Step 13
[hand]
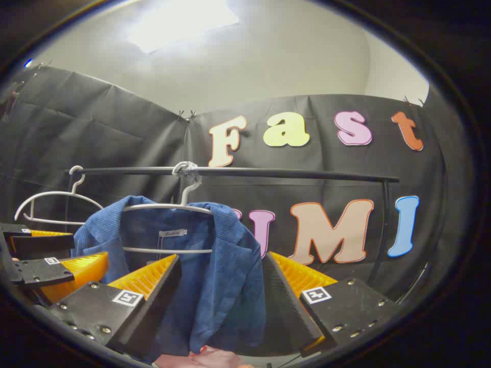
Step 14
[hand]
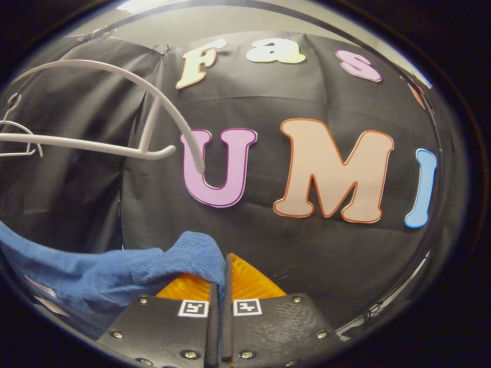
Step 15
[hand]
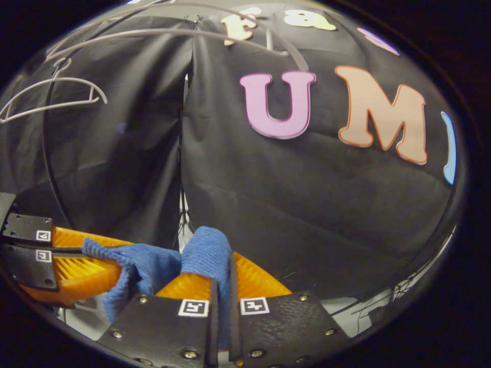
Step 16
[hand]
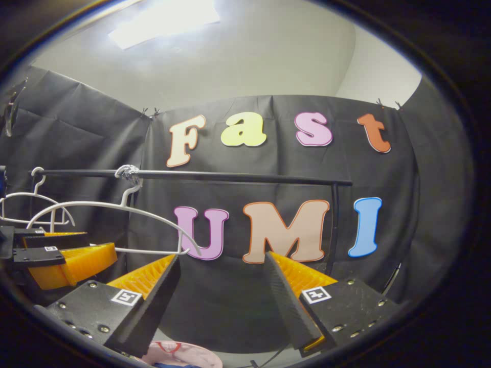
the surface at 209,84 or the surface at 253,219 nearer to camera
Pretty sure it's the surface at 253,219.

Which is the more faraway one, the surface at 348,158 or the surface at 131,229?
Looks like the surface at 131,229.

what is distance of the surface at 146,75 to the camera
About 0.951 m from the camera.

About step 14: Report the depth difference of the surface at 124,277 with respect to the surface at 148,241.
Close to -0.500 m.

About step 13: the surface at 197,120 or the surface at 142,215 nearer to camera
The surface at 142,215 is nearer the lens.

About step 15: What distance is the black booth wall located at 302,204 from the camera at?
0.543 m or so.

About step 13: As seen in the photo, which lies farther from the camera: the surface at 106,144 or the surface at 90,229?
That's the surface at 106,144.

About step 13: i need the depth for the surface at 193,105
Somewhere near 1.247 m.

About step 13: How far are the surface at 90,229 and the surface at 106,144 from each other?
I'd say 0.711 m.

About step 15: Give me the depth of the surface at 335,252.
It's roughly 0.499 m from the lens.

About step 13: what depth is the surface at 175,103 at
Roughly 1.205 m.

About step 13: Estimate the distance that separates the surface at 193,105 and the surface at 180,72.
About 0.457 m apart.

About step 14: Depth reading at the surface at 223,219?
About 0.496 m.

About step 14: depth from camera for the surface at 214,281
The camera is 0.087 m from the surface at 214,281.

